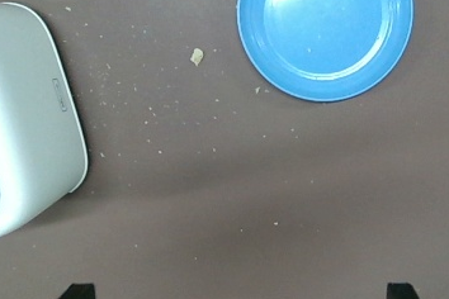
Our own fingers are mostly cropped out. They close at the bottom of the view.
The white toaster — depth?
(A) 26.4 cm (B) 9.7 cm (C) 16.0 cm (D) 43.5 cm
-> (D)
Sideways move to line up with the blue plate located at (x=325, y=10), please.
(A) 6.8 cm to the left (B) 6.8 cm to the right
-> (B)
Which way should I jog the tool to line it up with the white toaster, left or right?
(A) right (B) left
-> (B)
